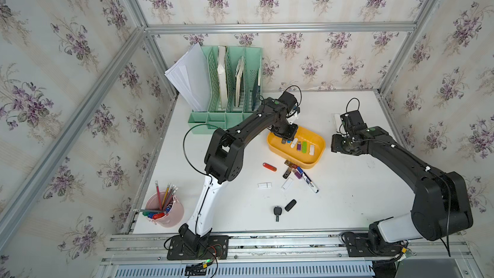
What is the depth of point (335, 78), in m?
1.226
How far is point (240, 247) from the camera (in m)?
0.758
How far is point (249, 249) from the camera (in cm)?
75.2
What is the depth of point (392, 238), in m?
0.611
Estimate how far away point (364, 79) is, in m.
1.233
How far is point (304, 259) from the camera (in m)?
0.727
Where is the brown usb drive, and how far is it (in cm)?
(289, 163), 94.5 cm
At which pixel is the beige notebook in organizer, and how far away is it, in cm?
(239, 69), 102.7 cm
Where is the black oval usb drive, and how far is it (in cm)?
(290, 204), 84.1 cm
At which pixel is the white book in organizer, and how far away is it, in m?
(223, 93), 1.044 m
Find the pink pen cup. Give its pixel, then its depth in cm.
(166, 210), 71.5 cm
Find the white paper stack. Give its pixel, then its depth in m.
(189, 74), 0.965 m
